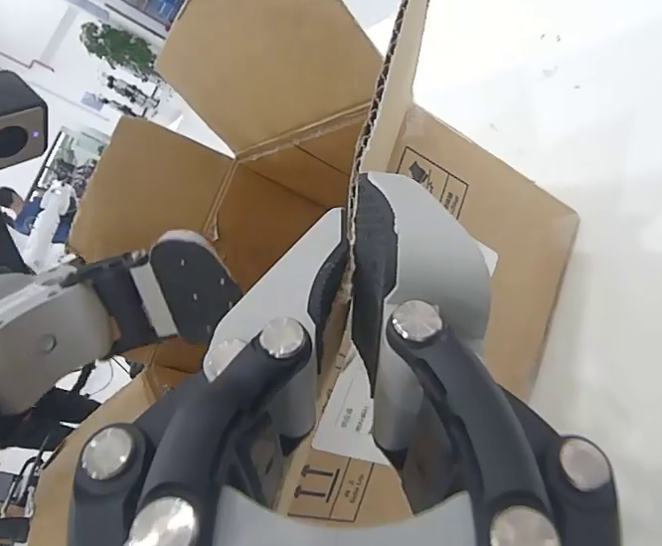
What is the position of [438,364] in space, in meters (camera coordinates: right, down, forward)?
(0.018, 0.016, 0.085)

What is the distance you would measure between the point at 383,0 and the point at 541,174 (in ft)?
8.054

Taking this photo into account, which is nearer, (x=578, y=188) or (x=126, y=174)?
(x=578, y=188)

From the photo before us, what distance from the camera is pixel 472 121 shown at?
436mm

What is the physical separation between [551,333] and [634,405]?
6.6 centimetres

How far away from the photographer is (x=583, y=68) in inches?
13.27

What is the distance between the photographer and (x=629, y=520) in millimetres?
234

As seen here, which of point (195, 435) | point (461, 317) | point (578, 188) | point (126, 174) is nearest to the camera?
point (195, 435)

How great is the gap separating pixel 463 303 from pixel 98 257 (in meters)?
0.344

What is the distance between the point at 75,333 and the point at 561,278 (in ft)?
0.912

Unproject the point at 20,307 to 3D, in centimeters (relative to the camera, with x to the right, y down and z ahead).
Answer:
(-13.5, 1.5, 21.4)

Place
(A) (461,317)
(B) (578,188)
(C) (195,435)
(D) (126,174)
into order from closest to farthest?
(C) (195,435) → (A) (461,317) → (B) (578,188) → (D) (126,174)

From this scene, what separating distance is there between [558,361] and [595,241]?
0.079 meters

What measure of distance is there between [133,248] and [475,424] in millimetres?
358

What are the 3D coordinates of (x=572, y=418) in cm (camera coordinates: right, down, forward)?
(13.7, 8.4, 27.5)

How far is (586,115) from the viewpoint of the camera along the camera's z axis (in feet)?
1.063

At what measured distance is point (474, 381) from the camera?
0.273 feet

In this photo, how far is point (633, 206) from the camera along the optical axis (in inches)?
10.94

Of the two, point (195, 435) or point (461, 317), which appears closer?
point (195, 435)

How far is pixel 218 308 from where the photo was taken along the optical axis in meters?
0.227

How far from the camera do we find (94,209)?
371 millimetres

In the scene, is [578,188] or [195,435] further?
[578,188]

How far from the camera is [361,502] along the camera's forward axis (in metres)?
0.211
